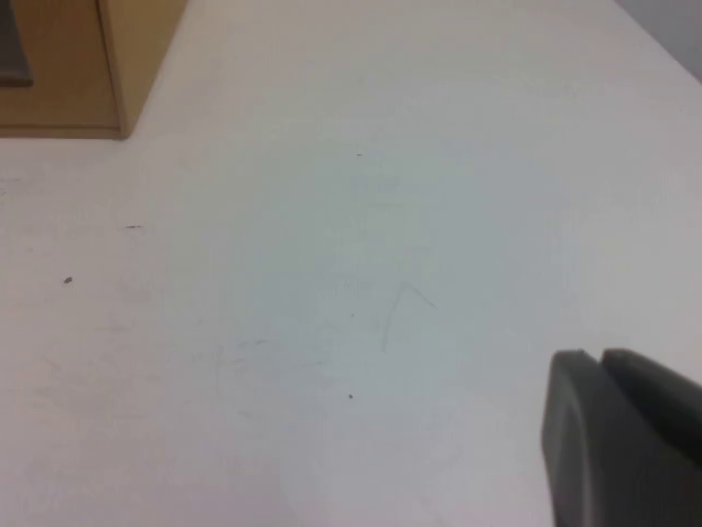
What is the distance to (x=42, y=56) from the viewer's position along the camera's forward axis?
37.7cm

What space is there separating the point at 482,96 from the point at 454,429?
0.935 ft

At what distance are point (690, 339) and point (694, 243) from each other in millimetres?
73

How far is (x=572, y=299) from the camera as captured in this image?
0.316 meters

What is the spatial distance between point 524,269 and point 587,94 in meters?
0.207

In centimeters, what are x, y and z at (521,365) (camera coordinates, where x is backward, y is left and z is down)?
(-28.4, -7.2, 4.3)

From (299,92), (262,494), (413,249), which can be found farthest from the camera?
(299,92)

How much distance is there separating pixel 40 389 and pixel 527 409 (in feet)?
0.639

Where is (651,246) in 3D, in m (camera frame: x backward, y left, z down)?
(-0.348, -0.155, -0.009)

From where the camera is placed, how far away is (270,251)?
33.6 cm

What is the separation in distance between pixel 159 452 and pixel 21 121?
0.255 meters

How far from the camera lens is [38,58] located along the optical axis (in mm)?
378

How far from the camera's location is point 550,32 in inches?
22.06

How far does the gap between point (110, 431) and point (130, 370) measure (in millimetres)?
30

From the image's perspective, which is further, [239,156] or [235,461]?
[239,156]

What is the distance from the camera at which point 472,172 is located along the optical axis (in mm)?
398

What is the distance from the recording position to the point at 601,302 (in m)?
0.315

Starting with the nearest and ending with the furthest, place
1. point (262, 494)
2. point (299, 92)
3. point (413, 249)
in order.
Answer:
point (262, 494)
point (413, 249)
point (299, 92)

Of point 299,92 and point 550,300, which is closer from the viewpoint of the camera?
point 550,300

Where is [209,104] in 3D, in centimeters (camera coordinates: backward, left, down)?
(-45.3, 9.6, -10.8)

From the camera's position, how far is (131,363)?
0.279 meters

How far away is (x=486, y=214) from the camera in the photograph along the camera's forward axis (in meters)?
0.366

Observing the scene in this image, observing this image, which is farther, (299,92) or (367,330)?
(299,92)
